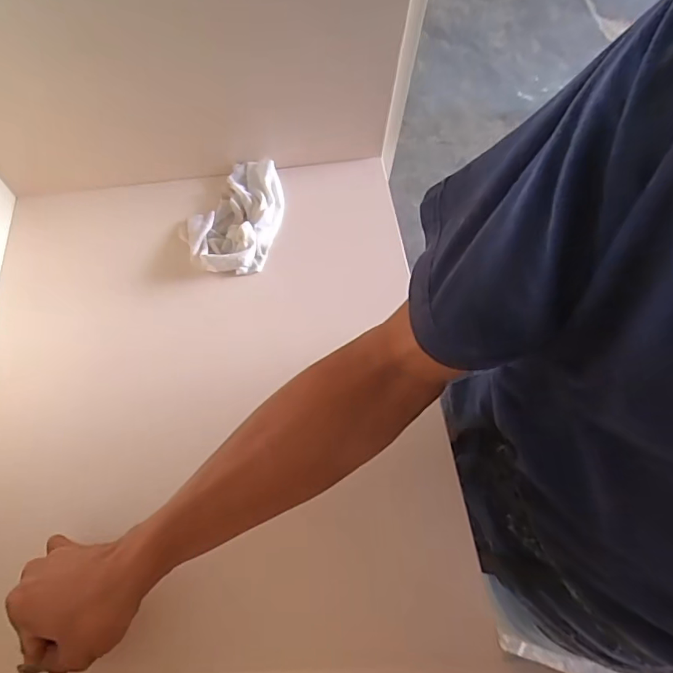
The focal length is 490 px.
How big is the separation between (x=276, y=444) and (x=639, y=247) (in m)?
0.24

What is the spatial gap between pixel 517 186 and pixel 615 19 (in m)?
2.52

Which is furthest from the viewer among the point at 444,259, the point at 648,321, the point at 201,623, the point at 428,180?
the point at 428,180

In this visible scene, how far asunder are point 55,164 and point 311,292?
0.39 meters

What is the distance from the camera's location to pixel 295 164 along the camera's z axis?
64.7cm

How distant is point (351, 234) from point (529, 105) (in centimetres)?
186.8

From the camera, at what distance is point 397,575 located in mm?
469

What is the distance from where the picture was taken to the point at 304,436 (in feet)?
1.17

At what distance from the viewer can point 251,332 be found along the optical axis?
2.237ft

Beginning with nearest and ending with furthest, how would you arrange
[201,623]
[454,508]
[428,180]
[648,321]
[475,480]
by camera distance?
[648,321]
[201,623]
[454,508]
[475,480]
[428,180]

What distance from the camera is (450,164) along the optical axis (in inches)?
78.16

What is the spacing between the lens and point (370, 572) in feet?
1.54

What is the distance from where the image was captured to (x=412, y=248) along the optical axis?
1701 mm

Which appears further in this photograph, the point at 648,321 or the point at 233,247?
the point at 233,247

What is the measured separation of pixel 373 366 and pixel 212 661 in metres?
0.29

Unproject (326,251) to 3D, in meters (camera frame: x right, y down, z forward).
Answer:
(-0.021, -0.121, 0.697)

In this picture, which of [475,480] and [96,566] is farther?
[475,480]

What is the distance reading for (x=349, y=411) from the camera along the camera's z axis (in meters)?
0.36

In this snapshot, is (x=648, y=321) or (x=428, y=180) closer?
(x=648, y=321)

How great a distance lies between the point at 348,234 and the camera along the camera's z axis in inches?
27.40

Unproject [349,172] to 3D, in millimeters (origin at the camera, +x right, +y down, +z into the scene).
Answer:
(10, -220, 662)

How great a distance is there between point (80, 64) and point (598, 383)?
0.57 metres

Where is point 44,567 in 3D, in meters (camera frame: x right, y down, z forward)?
(-0.222, 0.175, 0.342)
